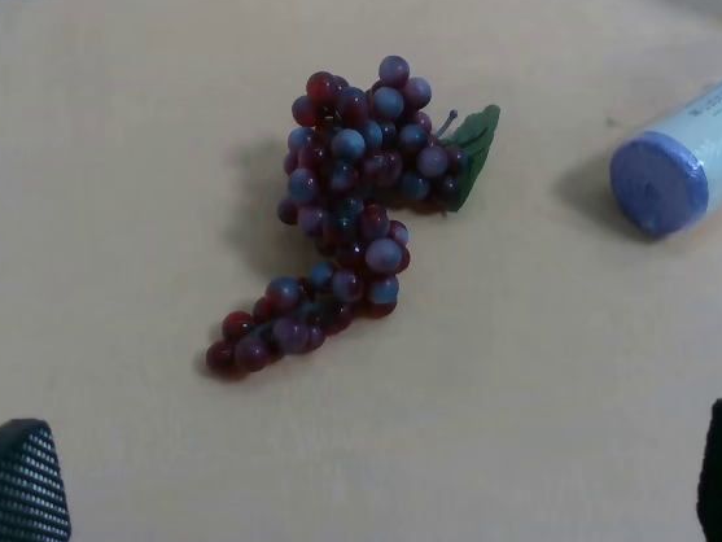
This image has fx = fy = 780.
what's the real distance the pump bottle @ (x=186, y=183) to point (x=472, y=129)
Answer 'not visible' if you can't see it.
not visible
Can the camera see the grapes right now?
yes
